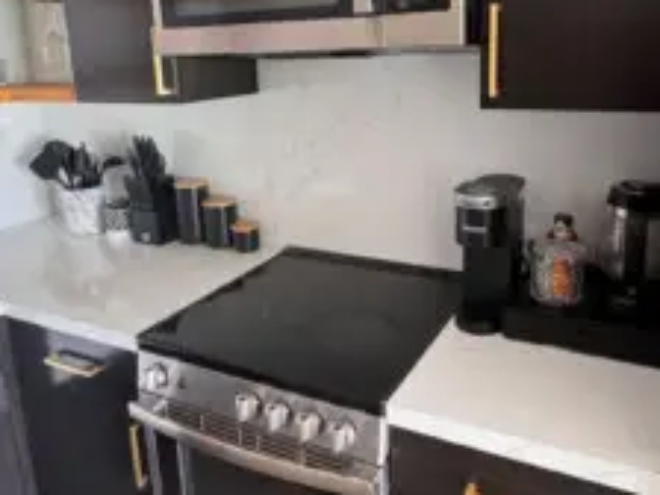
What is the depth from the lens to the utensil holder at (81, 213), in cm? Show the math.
Opposite edges: (78, 188), (78, 236)
Physical size across the view ≈ 15.3 cm
Size in the image = 236 - 188 = 48 px
Focal length ≈ 630 px
Depth = focal length · physical size / size in the image = 630 · 15.3 / 48 = 200.8 cm
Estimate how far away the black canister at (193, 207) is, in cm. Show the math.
Opposite edges: (190, 177), (190, 244)
Physical size across the view ≈ 20.0 cm
Size in the image = 244 - 177 = 67 px
Depth = focal length · physical size / size in the image = 630 · 20.0 / 67 = 188.1 cm
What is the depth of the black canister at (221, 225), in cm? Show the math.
Opposite edges: (220, 195), (220, 249)
Physical size across the view ≈ 15.7 cm
Size in the image = 249 - 195 = 54 px
Depth = focal length · physical size / size in the image = 630 · 15.7 / 54 = 183.2 cm
